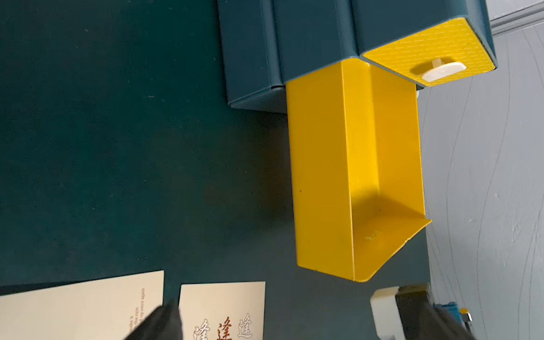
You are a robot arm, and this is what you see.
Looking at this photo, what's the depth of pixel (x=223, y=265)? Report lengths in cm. 29.9 cm
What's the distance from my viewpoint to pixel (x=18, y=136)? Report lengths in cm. 20.3 cm
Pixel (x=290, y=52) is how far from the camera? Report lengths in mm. 263 mm
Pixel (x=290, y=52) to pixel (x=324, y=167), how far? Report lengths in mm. 96 mm
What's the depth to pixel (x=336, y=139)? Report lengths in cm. 24.1 cm
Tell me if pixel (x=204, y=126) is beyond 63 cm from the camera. nope
